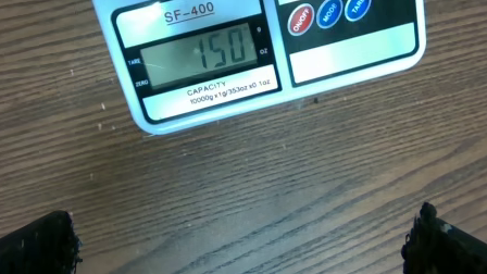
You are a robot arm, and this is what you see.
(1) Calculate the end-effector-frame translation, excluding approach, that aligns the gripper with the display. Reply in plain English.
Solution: 1.4 cm to the left and 2.3 cm up to line up with the display.
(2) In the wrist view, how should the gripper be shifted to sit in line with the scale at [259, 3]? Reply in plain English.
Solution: It needs 0.5 cm to the right and 4.4 cm up.
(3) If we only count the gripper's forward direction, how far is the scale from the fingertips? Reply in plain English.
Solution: That'd be 9.6 cm.
